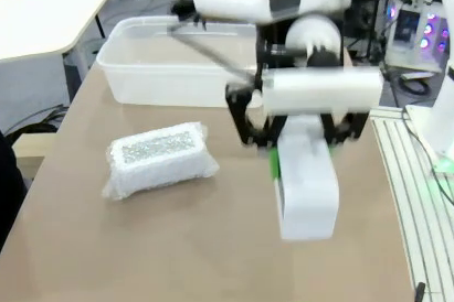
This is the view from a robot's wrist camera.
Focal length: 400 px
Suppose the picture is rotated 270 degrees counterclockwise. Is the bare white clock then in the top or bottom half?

bottom

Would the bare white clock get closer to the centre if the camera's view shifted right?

yes

